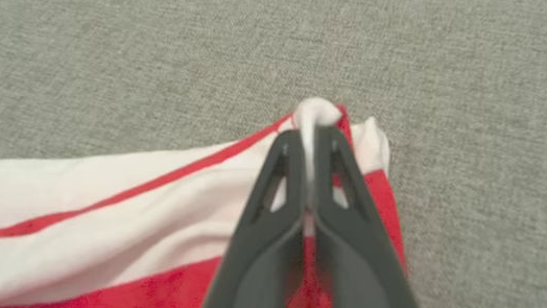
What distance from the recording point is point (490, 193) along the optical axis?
12.5 cm

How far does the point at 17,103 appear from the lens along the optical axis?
0.166m

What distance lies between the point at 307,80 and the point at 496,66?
0.055 meters

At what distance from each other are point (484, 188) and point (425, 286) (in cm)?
2.9

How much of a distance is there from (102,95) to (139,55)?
0.018 m

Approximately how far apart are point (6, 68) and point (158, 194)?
9.3 cm

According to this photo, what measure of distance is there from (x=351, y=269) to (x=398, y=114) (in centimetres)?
7.7

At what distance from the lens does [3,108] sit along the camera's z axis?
16.6 centimetres

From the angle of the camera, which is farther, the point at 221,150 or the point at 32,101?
the point at 32,101

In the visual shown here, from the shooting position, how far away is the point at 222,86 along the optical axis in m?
0.156

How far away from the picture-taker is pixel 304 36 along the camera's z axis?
0.163m

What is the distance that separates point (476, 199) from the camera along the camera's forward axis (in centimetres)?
12.5

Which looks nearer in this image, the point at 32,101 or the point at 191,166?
the point at 191,166

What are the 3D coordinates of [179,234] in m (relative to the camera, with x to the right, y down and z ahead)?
(-0.021, 0.018, 0.118)

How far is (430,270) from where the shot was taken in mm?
118

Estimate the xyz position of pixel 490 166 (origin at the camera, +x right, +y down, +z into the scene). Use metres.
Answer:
(0.054, 0.003, 0.128)

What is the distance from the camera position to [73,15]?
7.35 inches

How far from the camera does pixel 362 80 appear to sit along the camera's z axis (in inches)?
5.87

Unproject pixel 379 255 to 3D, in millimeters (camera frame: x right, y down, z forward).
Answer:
(15, 14, 74)
